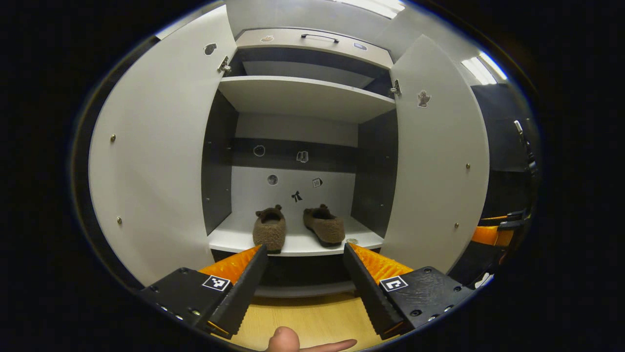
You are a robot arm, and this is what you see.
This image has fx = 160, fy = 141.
Q: Say whether the spot at (250, 287) sits closer to the lens than the spot at (324, 271) does.
A: yes
Q: What's the distance from my viewpoint to the spot at (269, 276)?
A: 41.9 cm
Q: Compared with the spot at (427, 211), is the spot at (333, 86) farther from the camera?
A: yes
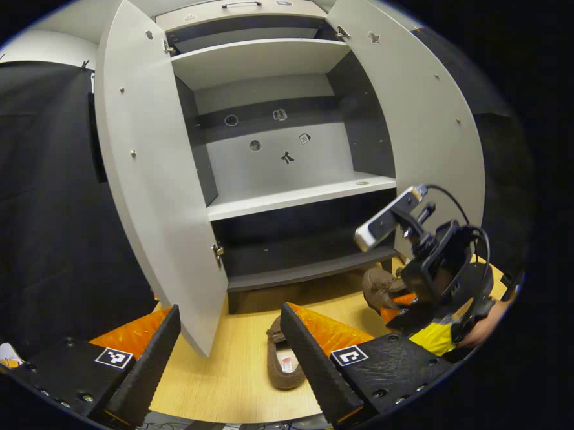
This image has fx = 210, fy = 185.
Q: Say whether the spot at (159, 221) sits closer to the lens than the spot at (332, 276) does.
A: yes
Q: What's the distance from my viewpoint to the spot at (233, 281)?
A: 48.7 cm
Q: Compared with the spot at (132, 304), is the spot at (333, 187) farther from the camera?
A: no
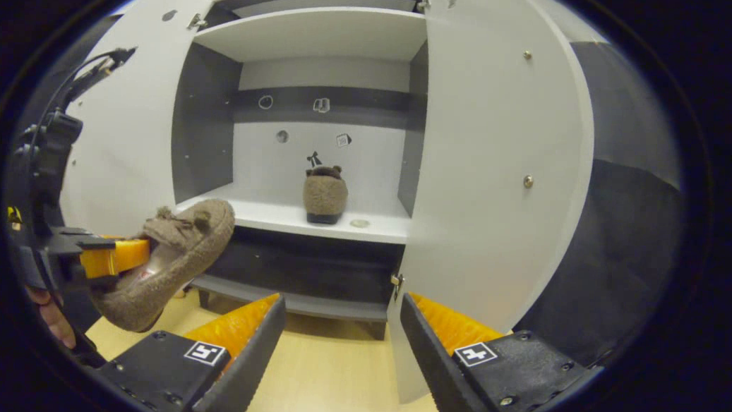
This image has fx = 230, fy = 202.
Q: Say whether the spot at (418, 292) sits closer to the lens than the spot at (518, 155) does.
A: no
Q: What's the distance from my viewpoint to the spot at (452, 293)?
A: 19.3 cm
Q: Compared with the spot at (421, 283), is the spot at (272, 164) farther from the camera?
A: yes
